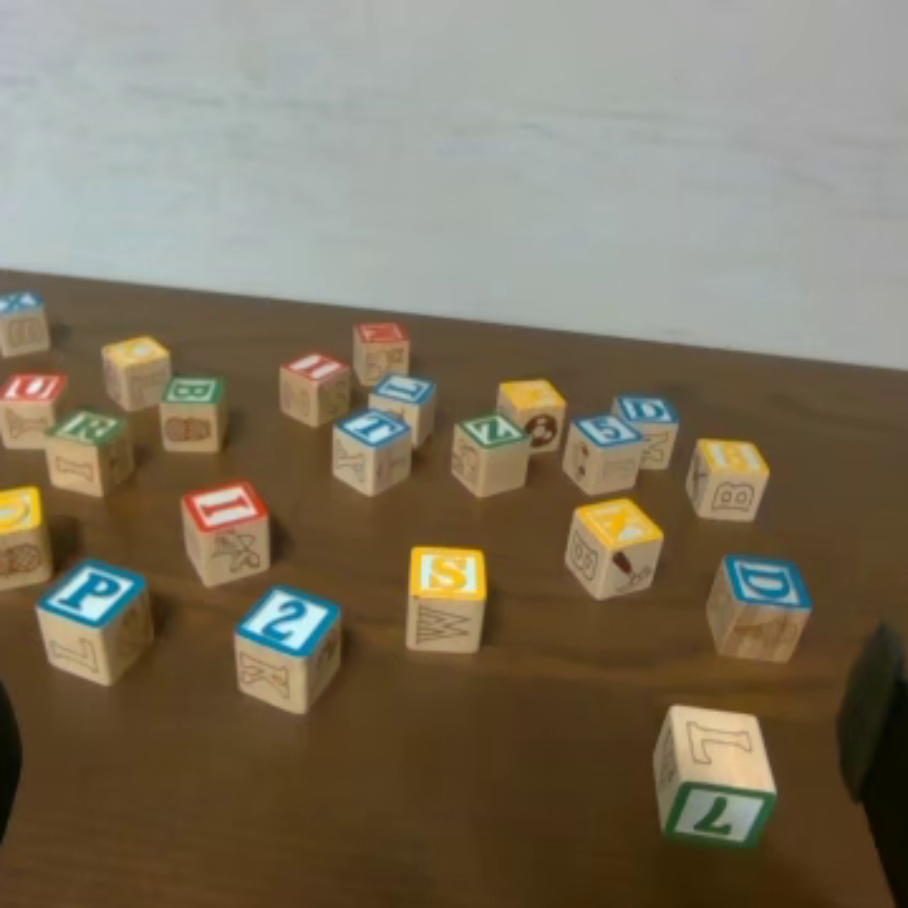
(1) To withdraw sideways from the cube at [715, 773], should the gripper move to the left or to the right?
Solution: Left
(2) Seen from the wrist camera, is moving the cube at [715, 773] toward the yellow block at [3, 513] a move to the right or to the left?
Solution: Left
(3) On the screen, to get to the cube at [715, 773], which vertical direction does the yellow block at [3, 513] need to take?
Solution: Down
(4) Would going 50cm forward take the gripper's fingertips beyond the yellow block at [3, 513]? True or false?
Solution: True
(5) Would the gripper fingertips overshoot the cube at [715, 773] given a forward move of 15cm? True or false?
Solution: True
